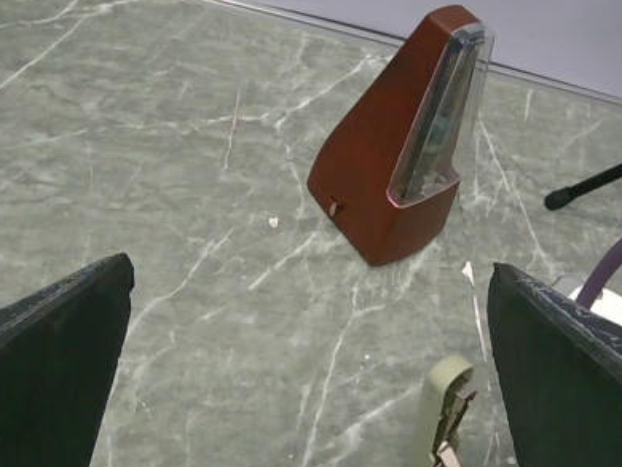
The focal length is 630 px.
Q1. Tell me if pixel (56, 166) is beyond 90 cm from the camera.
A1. No.

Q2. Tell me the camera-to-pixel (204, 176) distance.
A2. 53.4 cm.

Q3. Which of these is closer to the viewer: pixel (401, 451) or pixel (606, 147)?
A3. Pixel (401, 451).

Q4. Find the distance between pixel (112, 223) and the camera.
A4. 48.4 cm.

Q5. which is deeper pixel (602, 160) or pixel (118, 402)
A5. Pixel (602, 160).

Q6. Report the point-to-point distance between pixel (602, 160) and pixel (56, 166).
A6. 57.3 cm.

